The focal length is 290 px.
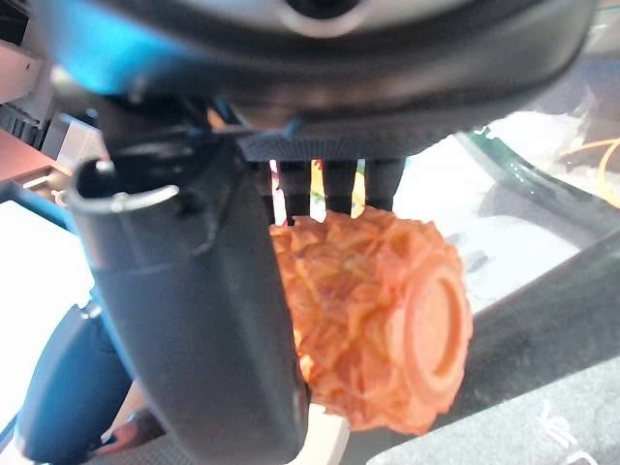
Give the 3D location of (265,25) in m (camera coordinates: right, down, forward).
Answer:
(-0.006, -0.030, 0.041)

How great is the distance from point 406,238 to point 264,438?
0.228 ft

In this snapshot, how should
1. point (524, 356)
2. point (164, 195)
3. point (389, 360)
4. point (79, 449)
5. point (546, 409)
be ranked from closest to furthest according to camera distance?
point (164, 195) → point (389, 360) → point (79, 449) → point (546, 409) → point (524, 356)

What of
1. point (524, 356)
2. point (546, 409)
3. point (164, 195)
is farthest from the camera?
point (524, 356)

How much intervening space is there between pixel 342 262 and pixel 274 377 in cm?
4.3

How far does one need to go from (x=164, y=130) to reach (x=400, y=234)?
75 mm

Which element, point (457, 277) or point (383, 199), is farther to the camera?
point (383, 199)

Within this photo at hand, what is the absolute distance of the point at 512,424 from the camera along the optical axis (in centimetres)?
19.8

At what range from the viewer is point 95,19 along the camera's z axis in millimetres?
39

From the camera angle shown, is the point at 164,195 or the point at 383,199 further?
the point at 383,199

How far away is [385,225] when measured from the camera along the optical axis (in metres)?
0.102

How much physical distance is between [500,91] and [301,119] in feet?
0.113

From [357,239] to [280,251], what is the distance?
0.094ft

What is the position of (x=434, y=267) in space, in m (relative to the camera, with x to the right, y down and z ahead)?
(0.042, 0.008, 0.094)

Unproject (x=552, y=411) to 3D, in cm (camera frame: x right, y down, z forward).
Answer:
(15.9, 10.9, 18.5)

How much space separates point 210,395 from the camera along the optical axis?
0.199 feet

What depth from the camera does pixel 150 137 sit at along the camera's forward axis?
5.0 centimetres

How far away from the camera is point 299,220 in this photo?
124 mm

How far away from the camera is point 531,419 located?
0.191 meters

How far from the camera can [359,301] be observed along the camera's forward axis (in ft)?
0.289

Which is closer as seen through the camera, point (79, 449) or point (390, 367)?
point (390, 367)

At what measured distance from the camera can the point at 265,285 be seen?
62mm

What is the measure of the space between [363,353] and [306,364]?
17 millimetres
